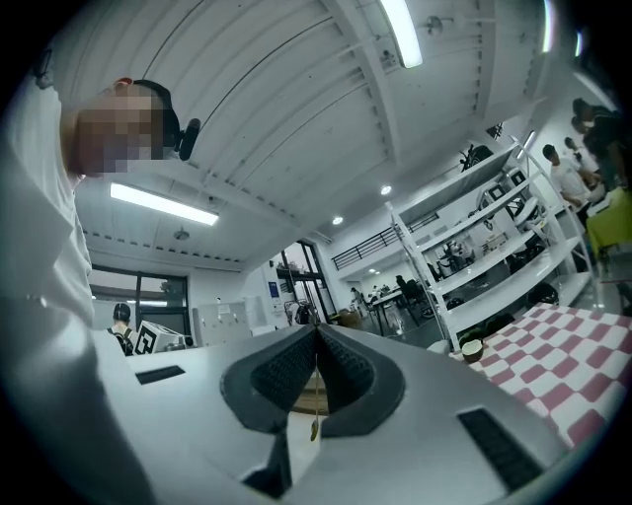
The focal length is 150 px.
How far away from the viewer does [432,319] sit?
7.822ft

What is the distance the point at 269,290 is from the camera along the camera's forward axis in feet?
12.848

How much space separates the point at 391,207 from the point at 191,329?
12.051 ft

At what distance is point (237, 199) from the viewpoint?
1.651 m

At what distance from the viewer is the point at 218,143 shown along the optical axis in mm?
1124

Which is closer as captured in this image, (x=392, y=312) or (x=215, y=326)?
(x=215, y=326)

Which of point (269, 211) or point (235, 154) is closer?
point (235, 154)

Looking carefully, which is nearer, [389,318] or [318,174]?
[318,174]

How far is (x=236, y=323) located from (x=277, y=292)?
5.982 feet

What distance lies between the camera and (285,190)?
2.029 m

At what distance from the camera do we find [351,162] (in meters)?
1.900

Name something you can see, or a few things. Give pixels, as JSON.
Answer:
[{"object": "spoon", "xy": [314, 419]}, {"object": "cup", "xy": [473, 350]}]

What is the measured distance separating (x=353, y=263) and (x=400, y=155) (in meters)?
3.881

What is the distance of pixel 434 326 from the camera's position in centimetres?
202.9

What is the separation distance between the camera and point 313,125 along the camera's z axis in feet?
4.272

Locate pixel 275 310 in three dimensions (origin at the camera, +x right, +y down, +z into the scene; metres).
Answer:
(-1.115, 1.571, 3.743)

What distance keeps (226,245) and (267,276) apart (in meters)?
1.692

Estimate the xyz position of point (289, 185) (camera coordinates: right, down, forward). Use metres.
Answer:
(-0.379, -0.906, 1.967)
